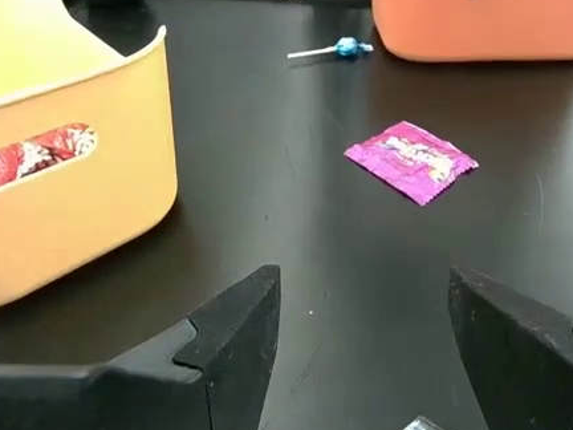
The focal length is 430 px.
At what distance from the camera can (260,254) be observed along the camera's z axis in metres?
0.276

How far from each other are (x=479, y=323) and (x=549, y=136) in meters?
0.341

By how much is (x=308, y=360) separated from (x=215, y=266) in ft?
0.279

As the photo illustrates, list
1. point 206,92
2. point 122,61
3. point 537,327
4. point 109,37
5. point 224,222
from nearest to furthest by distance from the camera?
point 537,327 → point 122,61 → point 224,222 → point 206,92 → point 109,37

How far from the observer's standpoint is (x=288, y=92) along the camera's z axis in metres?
0.419

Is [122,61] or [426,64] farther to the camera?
[426,64]

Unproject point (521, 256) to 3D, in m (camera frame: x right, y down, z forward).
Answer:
(0.151, 0.027, 0.262)

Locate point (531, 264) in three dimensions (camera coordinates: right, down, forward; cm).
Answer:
(15.4, 3.1, 25.6)

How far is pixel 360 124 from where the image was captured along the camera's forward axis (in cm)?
37.6

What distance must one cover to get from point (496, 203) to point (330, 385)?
18.0 cm

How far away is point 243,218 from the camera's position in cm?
30.0

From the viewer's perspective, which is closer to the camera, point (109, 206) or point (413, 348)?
point (413, 348)

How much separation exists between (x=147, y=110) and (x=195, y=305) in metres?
0.110

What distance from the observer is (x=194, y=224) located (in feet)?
0.974

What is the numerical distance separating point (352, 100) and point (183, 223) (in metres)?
0.205

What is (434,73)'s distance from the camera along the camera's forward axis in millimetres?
440

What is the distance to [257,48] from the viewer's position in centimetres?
49.3

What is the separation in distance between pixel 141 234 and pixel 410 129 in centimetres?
23.1

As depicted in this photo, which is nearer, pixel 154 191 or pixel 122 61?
pixel 122 61

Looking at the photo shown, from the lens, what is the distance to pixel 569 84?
0.415 meters

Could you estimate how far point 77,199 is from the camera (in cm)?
23.4

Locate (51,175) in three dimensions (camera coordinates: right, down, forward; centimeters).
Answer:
(-11.2, -1.9, 21.6)

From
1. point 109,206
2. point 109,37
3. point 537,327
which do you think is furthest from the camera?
point 109,37
